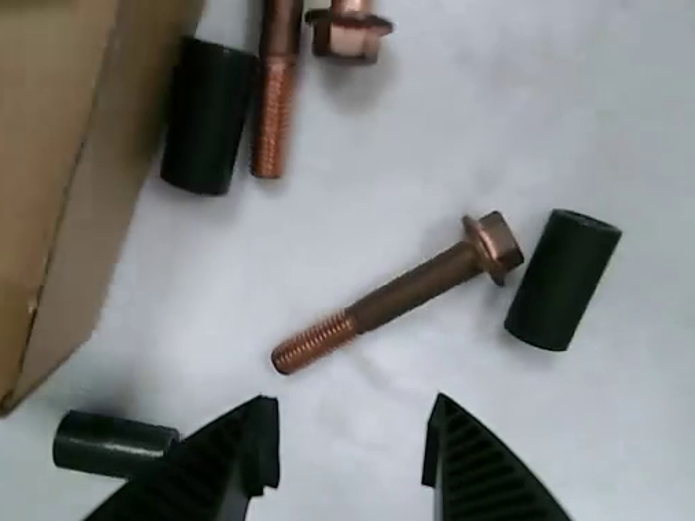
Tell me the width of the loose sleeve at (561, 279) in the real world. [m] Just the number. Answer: 0.018
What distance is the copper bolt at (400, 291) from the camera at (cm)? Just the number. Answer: 17.7
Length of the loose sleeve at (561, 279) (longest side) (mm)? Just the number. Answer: 37
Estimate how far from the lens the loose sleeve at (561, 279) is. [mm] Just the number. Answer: 166
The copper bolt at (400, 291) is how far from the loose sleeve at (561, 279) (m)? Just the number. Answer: 0.043
